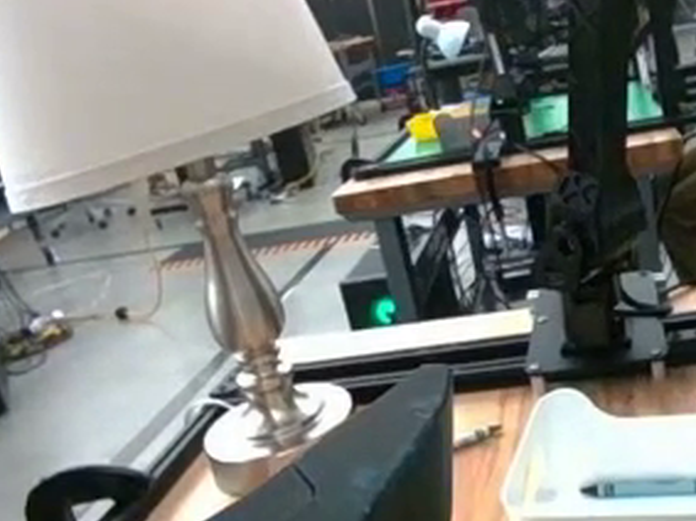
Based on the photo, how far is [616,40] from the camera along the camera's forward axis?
0.58 m

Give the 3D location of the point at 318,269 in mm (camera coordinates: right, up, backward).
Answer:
(-128, -45, -4180)

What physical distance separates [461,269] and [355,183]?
107.1cm

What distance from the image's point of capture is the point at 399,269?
6.325 feet

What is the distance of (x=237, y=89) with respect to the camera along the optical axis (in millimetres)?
545

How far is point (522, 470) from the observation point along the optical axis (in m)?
0.46

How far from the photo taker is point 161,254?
207.89 inches

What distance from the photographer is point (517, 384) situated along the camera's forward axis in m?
0.71

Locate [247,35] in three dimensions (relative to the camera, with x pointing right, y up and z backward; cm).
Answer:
(-6.3, 14.9, -55.3)

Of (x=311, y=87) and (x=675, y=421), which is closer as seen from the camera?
(x=675, y=421)

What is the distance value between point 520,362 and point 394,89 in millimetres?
5120

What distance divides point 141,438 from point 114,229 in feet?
11.38

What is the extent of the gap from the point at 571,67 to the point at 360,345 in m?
0.39

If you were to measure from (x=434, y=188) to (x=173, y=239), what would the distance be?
157.24 inches

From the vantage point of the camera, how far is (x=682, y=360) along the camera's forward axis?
26.02 inches

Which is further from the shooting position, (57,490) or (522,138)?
(522,138)

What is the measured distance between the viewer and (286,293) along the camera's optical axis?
3.92 metres

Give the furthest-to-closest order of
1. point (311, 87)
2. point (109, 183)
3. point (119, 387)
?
point (119, 387), point (311, 87), point (109, 183)

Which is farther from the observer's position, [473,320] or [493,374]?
[473,320]

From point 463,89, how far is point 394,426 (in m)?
2.86

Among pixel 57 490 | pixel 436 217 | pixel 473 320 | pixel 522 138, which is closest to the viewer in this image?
pixel 57 490

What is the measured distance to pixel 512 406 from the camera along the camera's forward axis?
0.68 metres

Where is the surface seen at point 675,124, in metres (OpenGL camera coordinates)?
(0.757, 0.321, -1.749)
